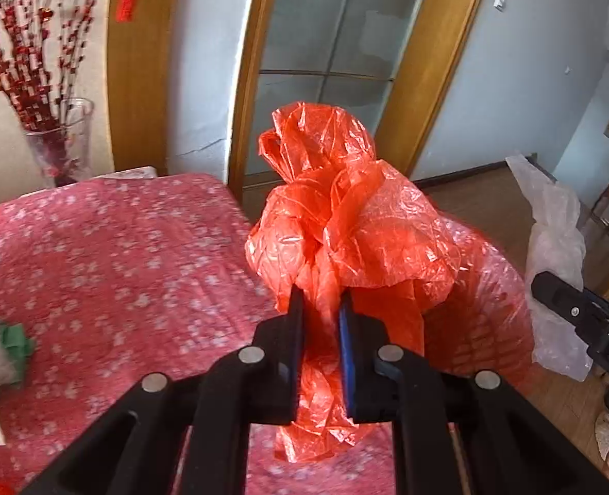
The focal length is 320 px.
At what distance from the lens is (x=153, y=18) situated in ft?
1.68

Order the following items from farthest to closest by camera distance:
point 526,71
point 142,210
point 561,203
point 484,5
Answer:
point 526,71
point 484,5
point 142,210
point 561,203

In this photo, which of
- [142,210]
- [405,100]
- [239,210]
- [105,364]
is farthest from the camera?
[405,100]

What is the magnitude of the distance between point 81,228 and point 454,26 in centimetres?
150.9

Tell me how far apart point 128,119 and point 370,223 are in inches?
30.66

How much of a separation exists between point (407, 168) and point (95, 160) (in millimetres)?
1420

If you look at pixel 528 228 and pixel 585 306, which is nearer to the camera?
pixel 585 306

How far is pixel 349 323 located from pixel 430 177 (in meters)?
1.91

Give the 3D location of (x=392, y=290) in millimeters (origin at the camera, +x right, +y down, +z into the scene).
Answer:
(36, 18, 125)

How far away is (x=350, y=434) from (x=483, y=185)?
2.45 metres

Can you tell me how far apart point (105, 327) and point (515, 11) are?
204.4 cm

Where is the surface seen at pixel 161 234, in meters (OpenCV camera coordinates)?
(-0.137, -0.010, 0.281)

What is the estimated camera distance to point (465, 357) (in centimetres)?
39.8

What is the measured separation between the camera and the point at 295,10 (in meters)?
0.95

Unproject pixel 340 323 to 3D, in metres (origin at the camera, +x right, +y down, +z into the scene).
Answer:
(0.012, 0.025, 0.102)

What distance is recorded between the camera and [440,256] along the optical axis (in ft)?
0.41

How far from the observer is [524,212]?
1.99 metres

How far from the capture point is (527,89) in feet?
5.65

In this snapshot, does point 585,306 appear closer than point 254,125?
Yes

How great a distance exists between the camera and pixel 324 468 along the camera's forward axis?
17.7cm

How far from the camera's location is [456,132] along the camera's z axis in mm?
1596

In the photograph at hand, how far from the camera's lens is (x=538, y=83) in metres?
1.76
